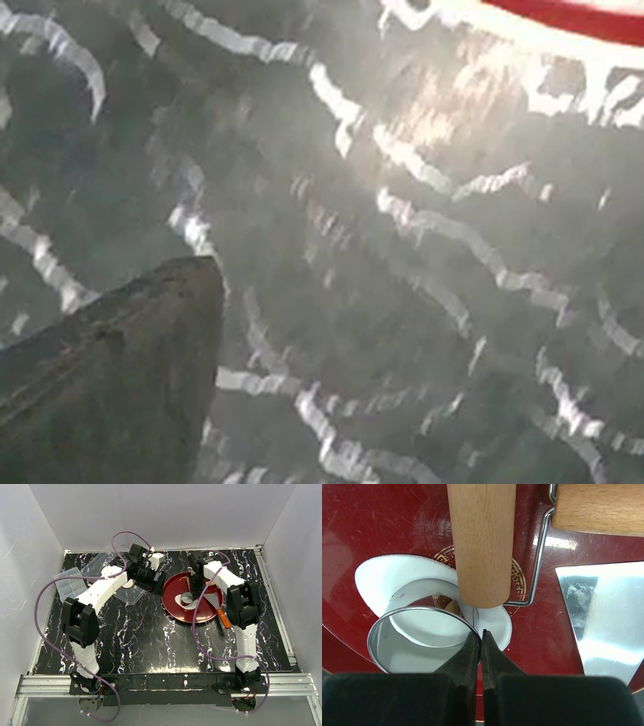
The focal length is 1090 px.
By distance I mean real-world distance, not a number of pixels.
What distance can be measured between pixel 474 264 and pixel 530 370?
3.8 cm

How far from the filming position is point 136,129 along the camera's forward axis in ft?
0.904

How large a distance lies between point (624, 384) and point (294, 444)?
98 mm

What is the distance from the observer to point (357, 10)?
0.273 metres

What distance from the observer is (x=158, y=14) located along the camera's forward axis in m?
0.267

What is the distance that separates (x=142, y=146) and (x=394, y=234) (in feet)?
0.225

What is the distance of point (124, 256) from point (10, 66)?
0.176 ft

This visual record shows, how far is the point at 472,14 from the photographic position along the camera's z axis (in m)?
0.255

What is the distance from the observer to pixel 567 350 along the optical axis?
1.023 ft

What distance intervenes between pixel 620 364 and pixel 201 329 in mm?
200

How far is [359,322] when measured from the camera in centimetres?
30.0

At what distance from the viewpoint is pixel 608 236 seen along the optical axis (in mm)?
302

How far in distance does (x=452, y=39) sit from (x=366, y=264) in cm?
6.4

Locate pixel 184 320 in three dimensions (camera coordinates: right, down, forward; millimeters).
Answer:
(-16, 9, 136)

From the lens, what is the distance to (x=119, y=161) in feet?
0.909

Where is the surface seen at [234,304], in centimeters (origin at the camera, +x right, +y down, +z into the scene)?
(-2.1, 1.6, 29.4)

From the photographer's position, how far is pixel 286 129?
280 mm

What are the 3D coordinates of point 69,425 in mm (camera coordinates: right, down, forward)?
(-22, 16, 105)
